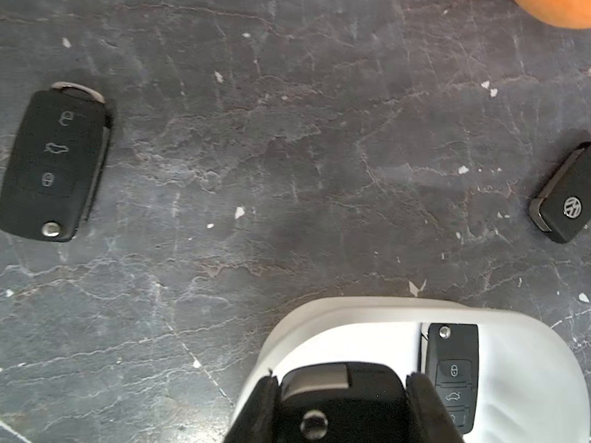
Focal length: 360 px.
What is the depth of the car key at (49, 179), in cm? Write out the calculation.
True size: about 7.0 cm
Edge pixels: (33, 239), (77, 85)
Size in the image = sqrt((77 - 33)^2 + (239 - 85)^2) = 160 px
Distance = focal length * true size / size in the image = 360 * 7.0 / 160 = 15.8 cm
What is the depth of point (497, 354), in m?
0.200
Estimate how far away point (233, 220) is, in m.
0.194
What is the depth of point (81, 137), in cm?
16.6
